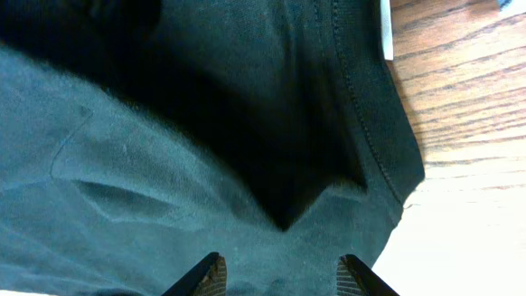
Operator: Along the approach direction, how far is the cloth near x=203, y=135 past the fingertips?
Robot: 2.8 in.
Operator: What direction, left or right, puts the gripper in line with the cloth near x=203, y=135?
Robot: Left.
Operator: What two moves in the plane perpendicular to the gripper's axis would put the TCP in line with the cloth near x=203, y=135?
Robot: Left: 1.6 in, up: 0.8 in.
